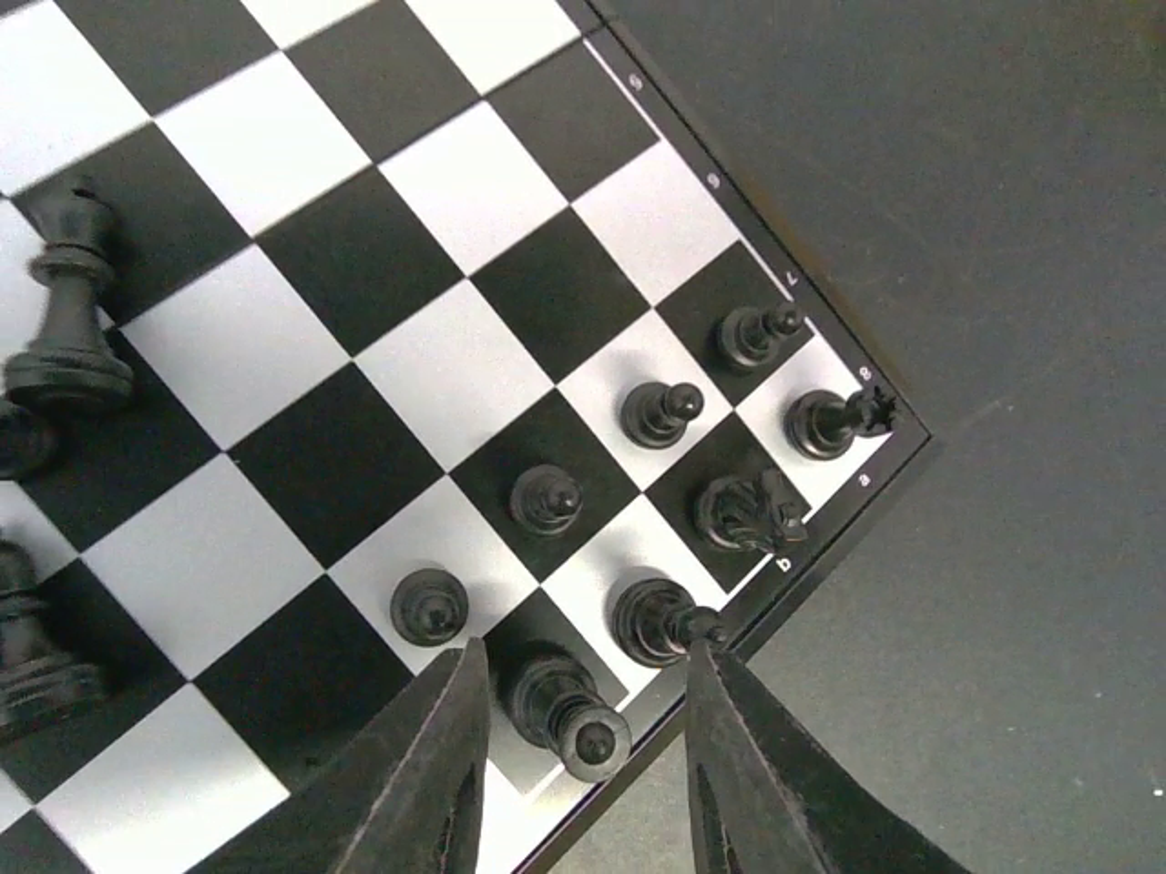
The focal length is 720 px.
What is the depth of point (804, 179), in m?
0.208
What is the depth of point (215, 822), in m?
0.133
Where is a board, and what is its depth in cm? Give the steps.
Location: (427, 226)
Opposite edges: (64, 436), (928, 436)
Size in the image = 928 - 64 = 864 px
Actual size ~ 19.7 cm
Depth = focal length * actual size / size in the image = 720 * 19.7 / 864 = 16.4 cm
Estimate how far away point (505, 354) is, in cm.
16.1
